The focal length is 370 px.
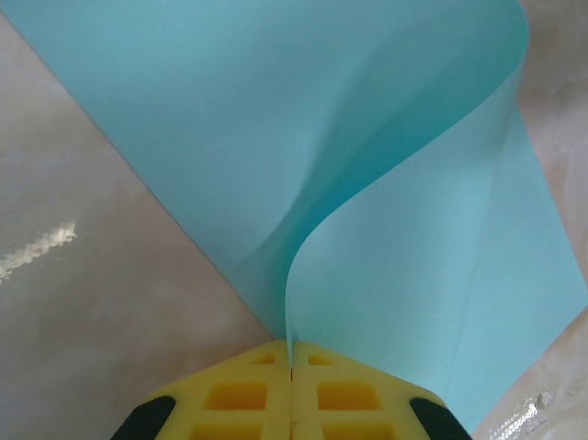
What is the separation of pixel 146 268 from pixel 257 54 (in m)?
0.053

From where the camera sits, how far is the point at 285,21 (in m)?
0.083

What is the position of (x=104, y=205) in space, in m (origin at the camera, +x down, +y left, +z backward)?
(-0.003, 0.038, -0.075)

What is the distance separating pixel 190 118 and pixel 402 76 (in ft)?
0.180

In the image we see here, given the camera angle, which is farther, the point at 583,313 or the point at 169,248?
the point at 583,313

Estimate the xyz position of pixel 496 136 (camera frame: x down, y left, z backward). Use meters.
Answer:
(-0.025, -0.060, -0.109)

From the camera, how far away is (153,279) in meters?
0.080

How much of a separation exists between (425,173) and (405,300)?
36 mm

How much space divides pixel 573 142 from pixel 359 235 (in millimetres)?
84

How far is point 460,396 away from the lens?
12.1cm

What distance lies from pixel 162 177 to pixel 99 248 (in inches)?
0.77

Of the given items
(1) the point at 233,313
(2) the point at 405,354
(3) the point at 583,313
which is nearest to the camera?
(1) the point at 233,313

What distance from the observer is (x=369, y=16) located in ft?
0.295

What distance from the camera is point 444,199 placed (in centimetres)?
10.6

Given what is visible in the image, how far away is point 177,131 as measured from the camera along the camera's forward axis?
0.078 metres

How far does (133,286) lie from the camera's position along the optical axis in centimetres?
7.9

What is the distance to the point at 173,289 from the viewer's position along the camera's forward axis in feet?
0.270

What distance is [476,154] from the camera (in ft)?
0.352

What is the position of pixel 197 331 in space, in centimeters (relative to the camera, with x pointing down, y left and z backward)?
(2.6, 2.2, -8.5)

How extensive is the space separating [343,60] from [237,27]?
2.6cm

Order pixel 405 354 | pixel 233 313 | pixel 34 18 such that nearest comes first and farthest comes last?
pixel 34 18
pixel 233 313
pixel 405 354

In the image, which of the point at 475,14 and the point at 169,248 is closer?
the point at 169,248

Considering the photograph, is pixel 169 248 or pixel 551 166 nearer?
pixel 169 248
